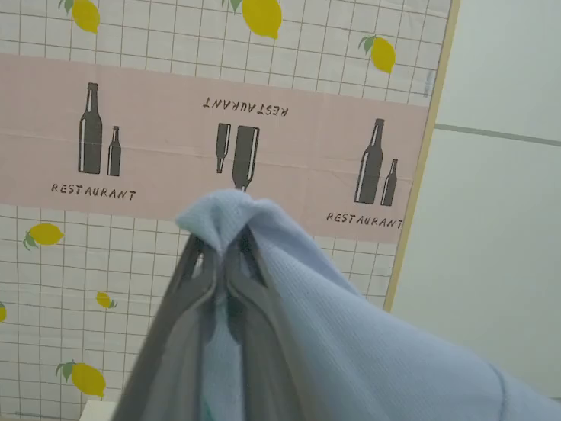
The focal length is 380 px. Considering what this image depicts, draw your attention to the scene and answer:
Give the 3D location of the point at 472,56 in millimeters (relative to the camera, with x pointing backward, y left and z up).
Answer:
(-1049, -489, 399)

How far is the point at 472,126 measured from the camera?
1.095 metres

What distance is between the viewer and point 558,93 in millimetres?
1132

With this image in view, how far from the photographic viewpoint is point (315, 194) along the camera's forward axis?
0.845 m

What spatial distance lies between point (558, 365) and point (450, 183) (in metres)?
0.775

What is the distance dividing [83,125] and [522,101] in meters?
1.128

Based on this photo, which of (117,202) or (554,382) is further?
(554,382)

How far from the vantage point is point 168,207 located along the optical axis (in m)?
0.770

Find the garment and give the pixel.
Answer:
(367, 355)

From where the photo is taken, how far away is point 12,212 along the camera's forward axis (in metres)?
0.695

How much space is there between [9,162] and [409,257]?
1058 mm

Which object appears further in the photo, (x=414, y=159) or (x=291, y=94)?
(x=414, y=159)

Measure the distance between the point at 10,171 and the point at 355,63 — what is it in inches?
29.63

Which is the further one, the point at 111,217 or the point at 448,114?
the point at 448,114

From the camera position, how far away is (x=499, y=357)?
1272 mm

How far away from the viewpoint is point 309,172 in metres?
0.830

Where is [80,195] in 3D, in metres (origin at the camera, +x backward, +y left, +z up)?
(-0.721, 0.420, 0.032)

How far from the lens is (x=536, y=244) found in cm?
123.5
